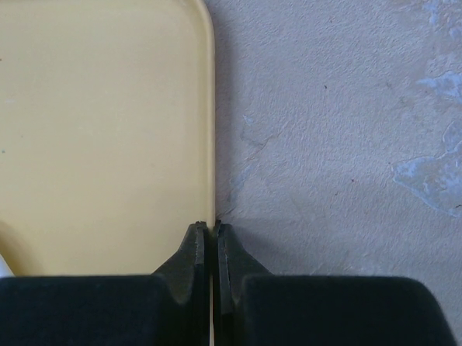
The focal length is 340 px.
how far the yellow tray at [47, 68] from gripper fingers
11 cm
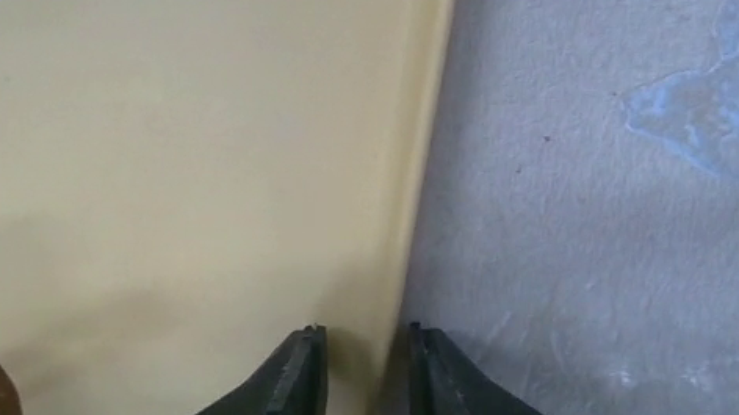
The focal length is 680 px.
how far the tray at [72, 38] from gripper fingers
9 cm
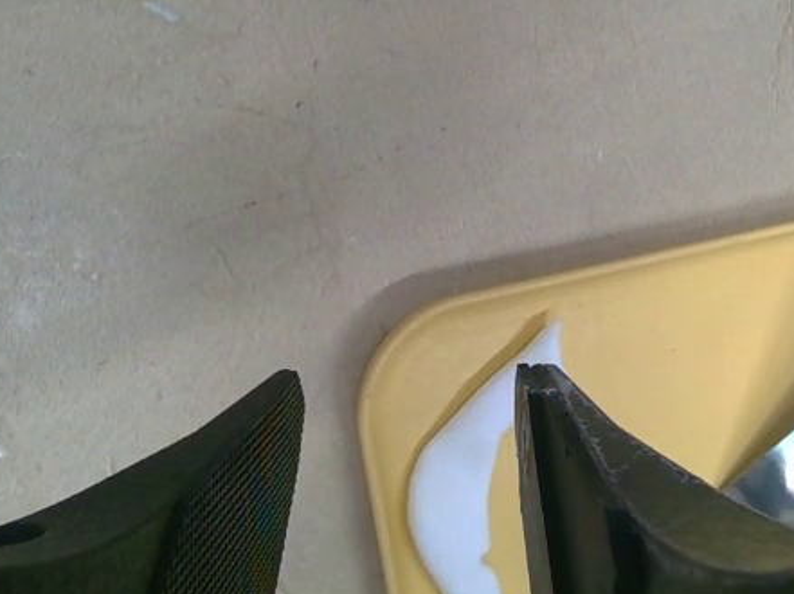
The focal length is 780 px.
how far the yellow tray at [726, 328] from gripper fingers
15 cm
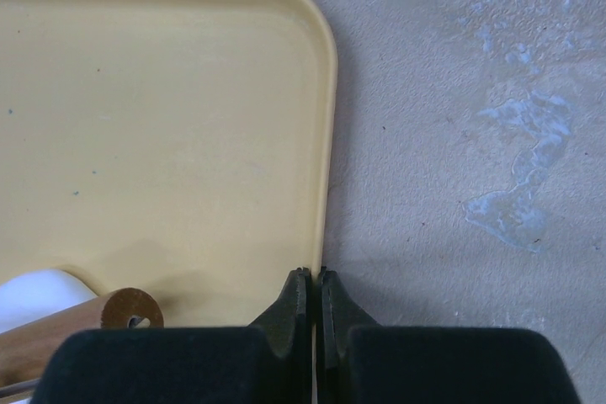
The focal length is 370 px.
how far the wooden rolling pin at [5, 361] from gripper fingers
11 cm
